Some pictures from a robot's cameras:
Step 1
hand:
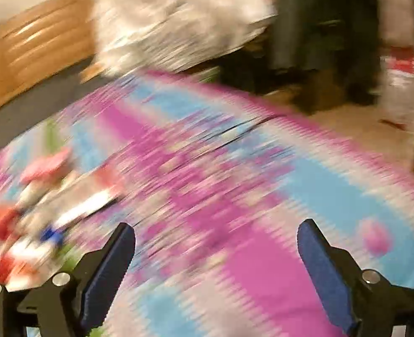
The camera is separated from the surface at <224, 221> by 0.292 m.
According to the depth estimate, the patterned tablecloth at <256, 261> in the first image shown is 0.243 m from the camera.
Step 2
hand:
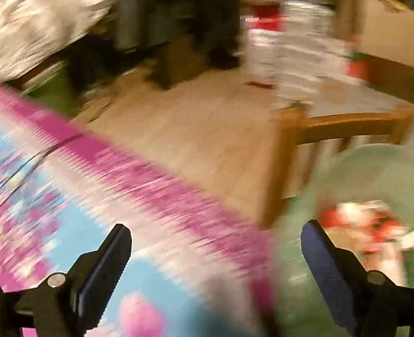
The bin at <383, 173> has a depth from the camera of 0.285 m.
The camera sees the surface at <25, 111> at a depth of 0.429 m.
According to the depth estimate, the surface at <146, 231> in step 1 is 0.308 m from the camera.
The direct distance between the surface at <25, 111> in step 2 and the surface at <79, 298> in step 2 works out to 0.519 m.
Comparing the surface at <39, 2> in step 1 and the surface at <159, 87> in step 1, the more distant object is the surface at <39, 2> in step 1.
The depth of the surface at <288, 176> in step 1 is 0.319 m.
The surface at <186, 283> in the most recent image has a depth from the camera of 0.206 m.
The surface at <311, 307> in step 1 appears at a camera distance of 0.190 m.
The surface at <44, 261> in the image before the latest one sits 0.250 m from the camera.
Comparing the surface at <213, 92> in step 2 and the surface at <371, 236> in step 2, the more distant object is the surface at <213, 92> in step 2.
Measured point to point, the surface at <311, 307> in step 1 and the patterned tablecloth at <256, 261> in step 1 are 0.074 m apart.
